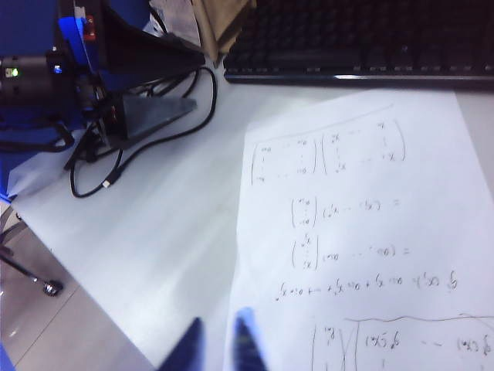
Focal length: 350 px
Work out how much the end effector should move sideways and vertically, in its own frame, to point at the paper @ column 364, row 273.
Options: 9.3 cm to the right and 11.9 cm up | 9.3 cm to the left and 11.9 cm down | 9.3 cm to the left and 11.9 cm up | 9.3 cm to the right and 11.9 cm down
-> 9.3 cm to the right and 11.9 cm down
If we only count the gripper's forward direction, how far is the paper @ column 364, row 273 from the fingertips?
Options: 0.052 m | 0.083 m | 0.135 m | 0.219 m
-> 0.135 m
